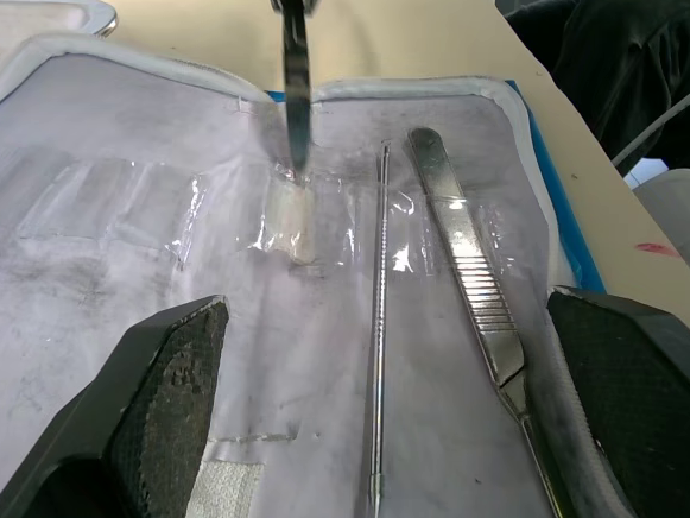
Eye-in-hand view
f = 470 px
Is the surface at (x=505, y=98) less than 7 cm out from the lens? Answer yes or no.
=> no
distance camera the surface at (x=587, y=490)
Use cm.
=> 7.8 cm
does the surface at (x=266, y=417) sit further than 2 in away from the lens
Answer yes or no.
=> yes
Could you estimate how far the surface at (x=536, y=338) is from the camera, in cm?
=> 9.9 cm
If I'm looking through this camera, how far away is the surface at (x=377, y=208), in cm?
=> 12.9 cm
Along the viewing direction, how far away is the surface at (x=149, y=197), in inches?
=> 5.1 in
